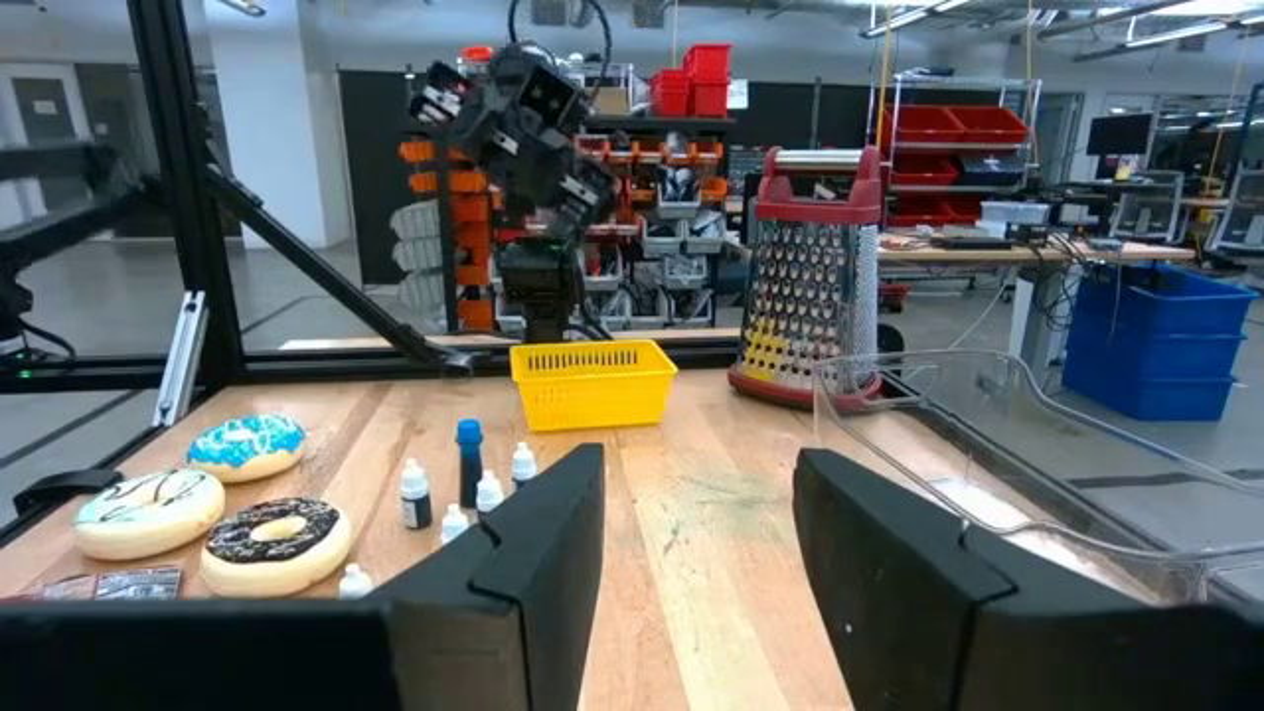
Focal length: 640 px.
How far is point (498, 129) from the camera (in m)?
0.53
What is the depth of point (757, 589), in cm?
38.3
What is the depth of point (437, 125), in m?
0.54
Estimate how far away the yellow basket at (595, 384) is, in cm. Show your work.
True size ≈ 14.0 cm
Opposite edges: (521, 389), (671, 379)
Apparent size = √((671 − 521)² + (389 − 379)²) = 150 px
Depth = focal length × true size ÷ apparent size = 640 × 14.0 ÷ 150 = 59.7 cm
